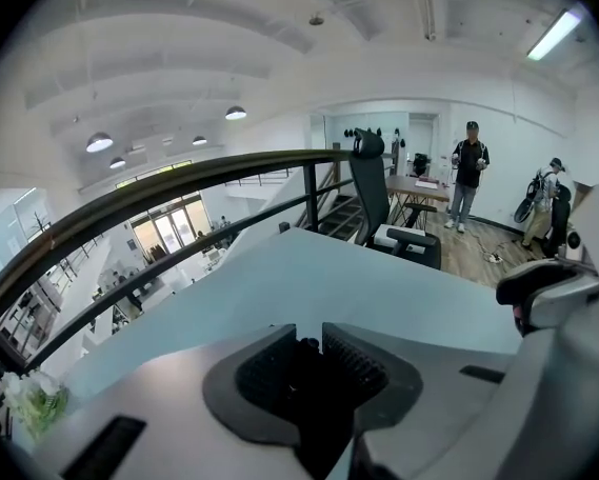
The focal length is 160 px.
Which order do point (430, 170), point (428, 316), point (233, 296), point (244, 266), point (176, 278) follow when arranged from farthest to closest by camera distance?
point (176, 278) > point (430, 170) > point (244, 266) > point (233, 296) > point (428, 316)

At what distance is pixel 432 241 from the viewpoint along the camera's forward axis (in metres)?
0.612

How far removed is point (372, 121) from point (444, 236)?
171.00 inches

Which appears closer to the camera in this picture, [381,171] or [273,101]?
[381,171]

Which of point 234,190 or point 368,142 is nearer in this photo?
point 368,142

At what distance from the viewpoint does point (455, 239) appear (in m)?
1.717

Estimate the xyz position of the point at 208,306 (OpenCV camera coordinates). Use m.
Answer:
(-0.192, 0.139, 0.297)

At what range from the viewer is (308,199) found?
844 millimetres

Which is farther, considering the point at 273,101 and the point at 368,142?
the point at 273,101

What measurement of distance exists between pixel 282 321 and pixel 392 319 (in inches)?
7.40

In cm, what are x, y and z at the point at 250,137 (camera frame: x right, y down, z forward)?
(-181.3, -371.6, 514.1)

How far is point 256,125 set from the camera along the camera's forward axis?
4.741m

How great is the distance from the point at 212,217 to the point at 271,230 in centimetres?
597.0

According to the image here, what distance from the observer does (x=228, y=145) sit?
5.954 m

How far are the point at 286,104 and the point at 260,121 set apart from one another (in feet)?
3.925

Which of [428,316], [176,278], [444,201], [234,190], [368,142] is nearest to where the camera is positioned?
[428,316]

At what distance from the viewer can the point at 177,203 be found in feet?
20.123

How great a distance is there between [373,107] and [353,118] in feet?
2.750

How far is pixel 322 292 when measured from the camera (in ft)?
1.000

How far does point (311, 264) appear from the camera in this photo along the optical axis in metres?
0.386

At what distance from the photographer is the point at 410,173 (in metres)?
4.339

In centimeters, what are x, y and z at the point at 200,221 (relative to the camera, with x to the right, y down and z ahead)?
(-477.3, -91.7, 706.4)

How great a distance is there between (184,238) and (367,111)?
887.0 centimetres
